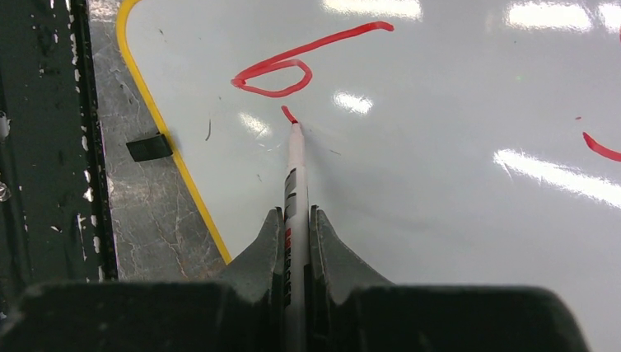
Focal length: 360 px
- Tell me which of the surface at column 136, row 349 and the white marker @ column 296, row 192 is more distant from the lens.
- The white marker @ column 296, row 192.
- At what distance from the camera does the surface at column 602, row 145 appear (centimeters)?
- Around 13.8 cm.
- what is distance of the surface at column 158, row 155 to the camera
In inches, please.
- Around 8.1 in.
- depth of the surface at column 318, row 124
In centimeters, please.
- Around 17.3 cm.
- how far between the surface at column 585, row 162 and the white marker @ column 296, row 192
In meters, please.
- Around 0.116 m.
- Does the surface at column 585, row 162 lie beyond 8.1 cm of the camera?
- Yes.
